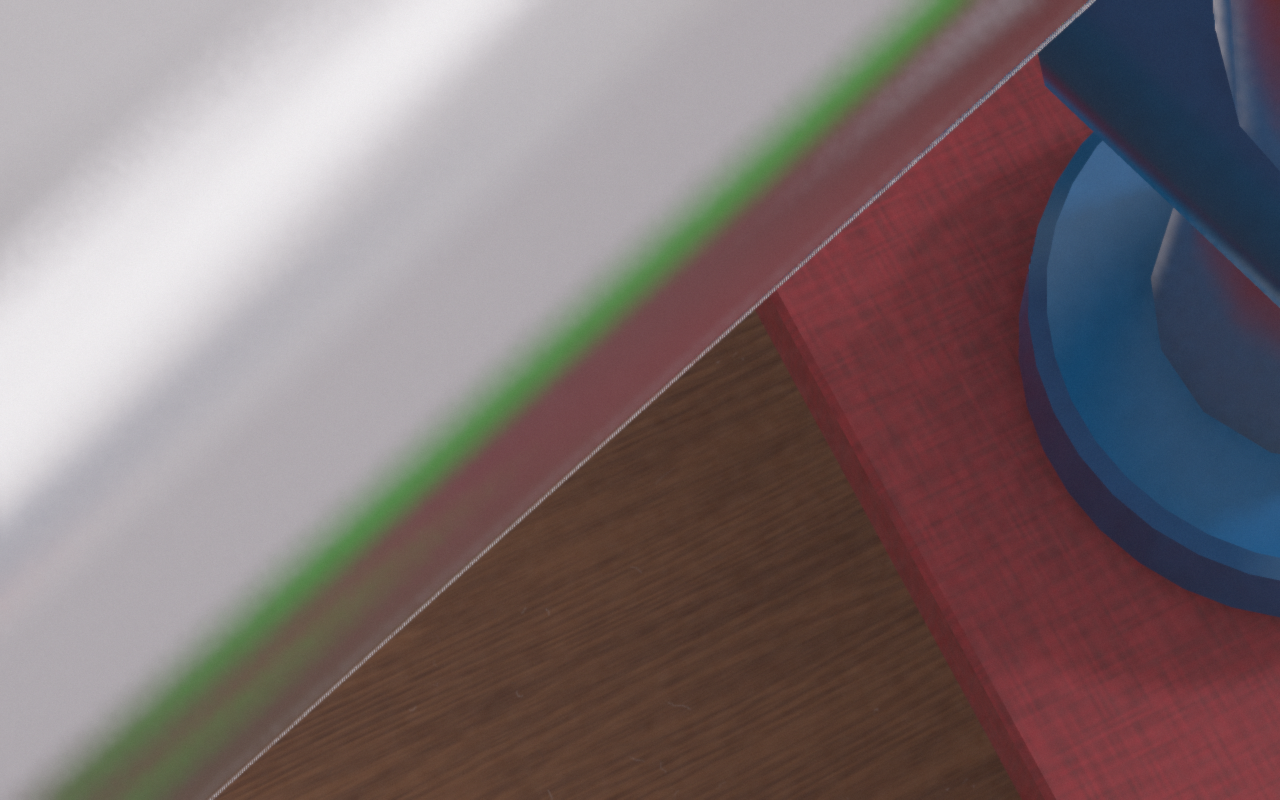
**Say the depth of the point at (437, 480).**
26.4 cm

**I'm wondering how far the point at (437, 480) is from the point at (1096, 265).**
51.3 cm

**Distance of the point at (699, 552) relative to the point at (1125, 401)?**
74.2 cm

**Would you say the point at (1125, 401) lies more than 100 cm from where the camera is? Answer yes or no.**
no

**Could you work out the distance between the point at (740, 125) and the point at (617, 412)?**
2.9 cm

